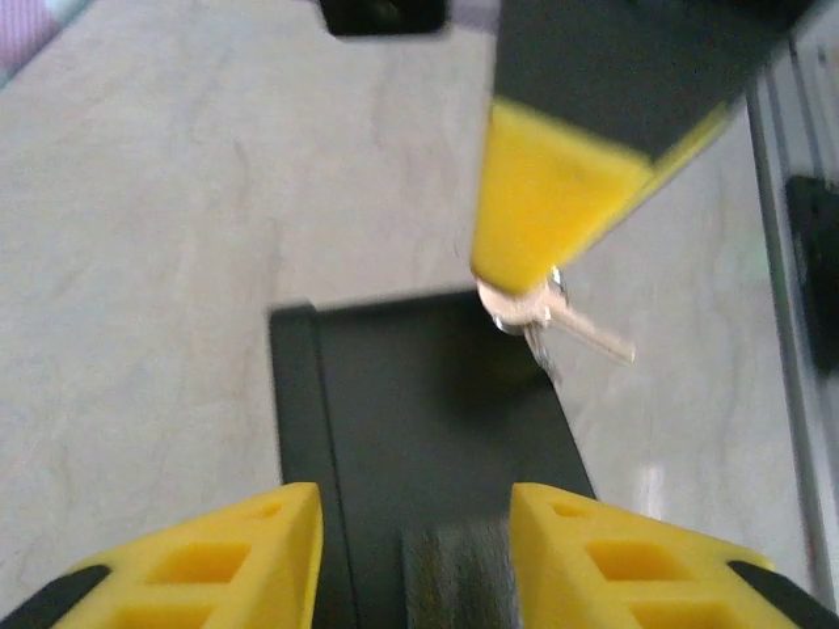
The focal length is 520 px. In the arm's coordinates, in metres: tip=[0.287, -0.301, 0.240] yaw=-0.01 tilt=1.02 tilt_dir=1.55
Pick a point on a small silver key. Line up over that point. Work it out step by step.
Small silver key: pixel (543, 308)
Where the gripper would land: (410, 597)
Gap right in the picture ≈ 0.031 m
Gap up in the picture ≈ 0.046 m
Picture right, in the arm's axes = (cos(yaw), sin(yaw)) = (cos(-0.01), sin(-0.01)) = (1.000, -0.010)
Picture up, in the arm's axes = (-sin(yaw), cos(yaw)) = (0.010, 1.000)
Move = gap right × picture right + gap up × picture up = 0.031 × (1.000, -0.010) + 0.046 × (0.010, 1.000) = (0.031, 0.046) m
Target = tip + move = (0.287, -0.301) + (0.031, 0.046) = (0.318, -0.255) m
Distance to move = √(0.031² + 0.046²) = 0.055 m
Already lined up (within 0.02 m)? 0.055 ≥ 0.02, so no
